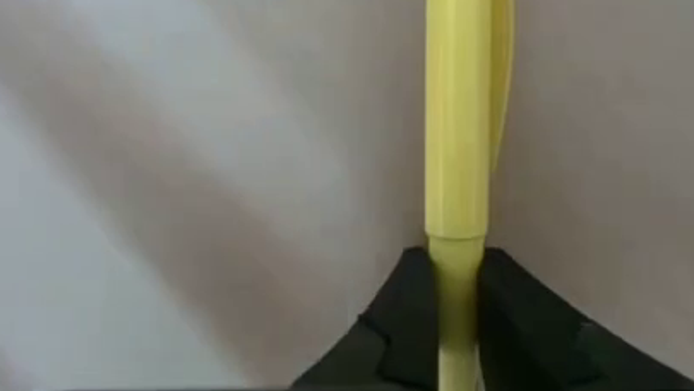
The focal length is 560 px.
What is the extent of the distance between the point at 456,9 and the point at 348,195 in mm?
44

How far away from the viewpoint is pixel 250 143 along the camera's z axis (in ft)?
0.40

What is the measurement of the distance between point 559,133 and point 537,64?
1.5 cm

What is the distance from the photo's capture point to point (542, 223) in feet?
0.37

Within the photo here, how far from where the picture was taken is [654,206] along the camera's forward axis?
4.26 inches

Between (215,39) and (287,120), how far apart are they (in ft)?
0.07

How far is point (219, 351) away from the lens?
0.420ft

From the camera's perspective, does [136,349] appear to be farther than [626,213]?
Yes

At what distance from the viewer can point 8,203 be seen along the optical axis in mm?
132

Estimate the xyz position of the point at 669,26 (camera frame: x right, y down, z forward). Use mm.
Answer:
(65, -34, 104)

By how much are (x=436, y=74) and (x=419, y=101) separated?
16mm

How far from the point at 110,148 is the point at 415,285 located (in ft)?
0.26

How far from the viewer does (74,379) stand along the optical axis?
0.442 feet

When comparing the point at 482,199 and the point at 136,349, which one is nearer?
the point at 482,199

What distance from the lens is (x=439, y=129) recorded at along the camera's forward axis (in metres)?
0.10

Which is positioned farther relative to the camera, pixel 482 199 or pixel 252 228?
pixel 252 228

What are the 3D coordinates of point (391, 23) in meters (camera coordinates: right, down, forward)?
(0.009, -0.035, 0.113)

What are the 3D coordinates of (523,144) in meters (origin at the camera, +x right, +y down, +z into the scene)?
(0.037, -0.010, 0.111)

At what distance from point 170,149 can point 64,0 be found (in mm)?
39

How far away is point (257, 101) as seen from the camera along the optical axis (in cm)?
12.0

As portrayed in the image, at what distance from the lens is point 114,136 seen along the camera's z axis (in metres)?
0.13
